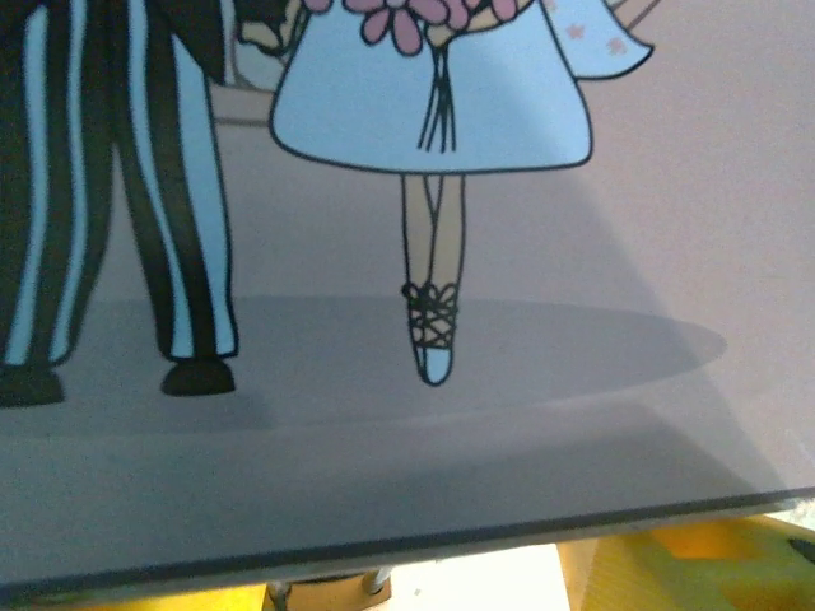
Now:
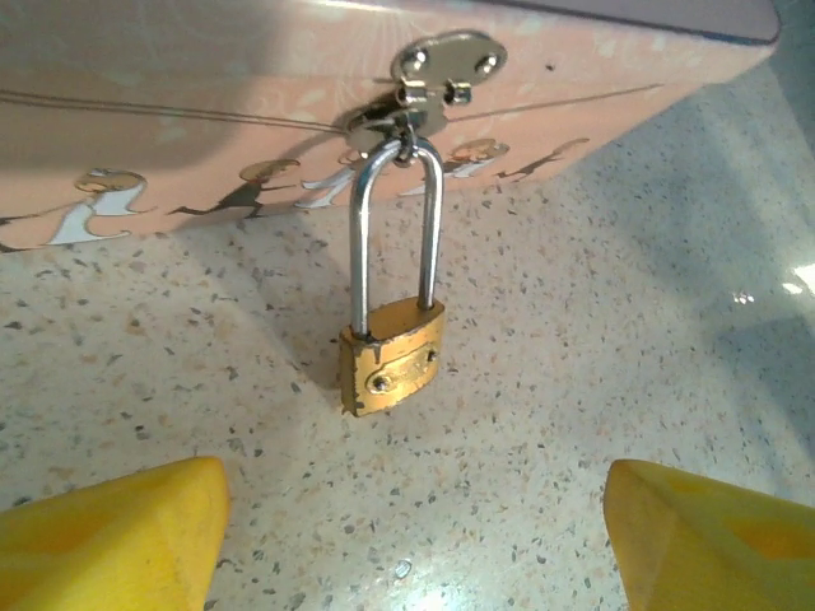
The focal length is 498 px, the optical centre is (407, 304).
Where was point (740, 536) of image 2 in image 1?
on the gripper
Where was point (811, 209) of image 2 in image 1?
out of view
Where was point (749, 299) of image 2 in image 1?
out of view
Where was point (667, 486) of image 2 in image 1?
on the gripper
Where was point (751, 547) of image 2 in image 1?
on the gripper
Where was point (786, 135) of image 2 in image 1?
out of view
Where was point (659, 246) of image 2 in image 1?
out of view
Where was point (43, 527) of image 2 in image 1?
on the gripper
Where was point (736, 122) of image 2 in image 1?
out of view
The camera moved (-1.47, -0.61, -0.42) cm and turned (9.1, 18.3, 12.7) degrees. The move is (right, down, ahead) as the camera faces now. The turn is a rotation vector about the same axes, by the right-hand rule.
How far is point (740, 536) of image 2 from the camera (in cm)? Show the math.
Same point in image 1: it moves with the camera, so can't triangulate
Estimated depth ≈ 6.7 cm
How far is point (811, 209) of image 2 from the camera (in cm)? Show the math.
Same point in image 1: out of view, so can't triangulate
Estimated depth ≈ 34.2 cm
